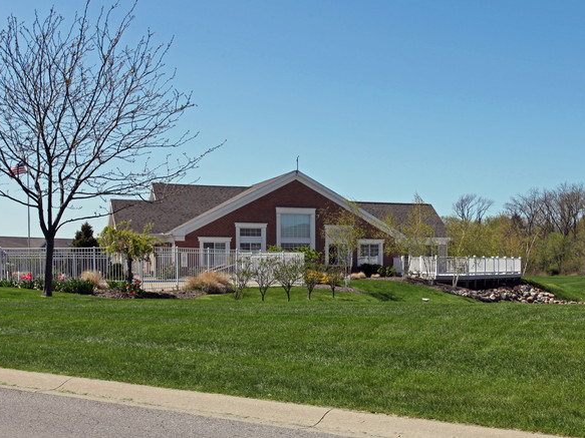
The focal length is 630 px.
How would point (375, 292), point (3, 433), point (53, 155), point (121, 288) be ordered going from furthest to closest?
1. point (375, 292)
2. point (121, 288)
3. point (53, 155)
4. point (3, 433)

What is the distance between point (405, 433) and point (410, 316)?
18.9 ft

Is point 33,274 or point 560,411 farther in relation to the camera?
point 33,274

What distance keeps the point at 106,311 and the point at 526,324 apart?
29.9 feet

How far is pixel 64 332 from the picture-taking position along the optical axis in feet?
39.2

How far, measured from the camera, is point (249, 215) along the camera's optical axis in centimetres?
3895

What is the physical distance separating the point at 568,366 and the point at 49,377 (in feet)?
23.5

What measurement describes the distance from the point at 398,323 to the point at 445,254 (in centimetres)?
3192

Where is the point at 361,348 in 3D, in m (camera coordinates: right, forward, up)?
(1.10, 10.06, -2.06)

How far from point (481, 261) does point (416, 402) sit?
33456 mm

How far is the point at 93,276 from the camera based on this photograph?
2536 cm

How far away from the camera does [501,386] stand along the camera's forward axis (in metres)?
7.89

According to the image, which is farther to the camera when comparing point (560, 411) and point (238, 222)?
point (238, 222)

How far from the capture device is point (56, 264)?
27439mm

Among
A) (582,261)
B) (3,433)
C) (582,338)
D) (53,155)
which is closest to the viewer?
(3,433)

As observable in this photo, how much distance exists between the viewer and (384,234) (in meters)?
41.1

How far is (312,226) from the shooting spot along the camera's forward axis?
40.6 metres

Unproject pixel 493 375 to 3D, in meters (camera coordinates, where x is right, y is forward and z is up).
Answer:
(2.69, 8.49, -2.10)

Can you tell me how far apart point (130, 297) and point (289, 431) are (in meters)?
18.2

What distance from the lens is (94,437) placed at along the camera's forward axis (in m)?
6.22

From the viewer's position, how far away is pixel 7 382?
860cm

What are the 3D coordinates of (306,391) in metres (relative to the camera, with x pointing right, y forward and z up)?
(0.18, 7.95, -2.18)
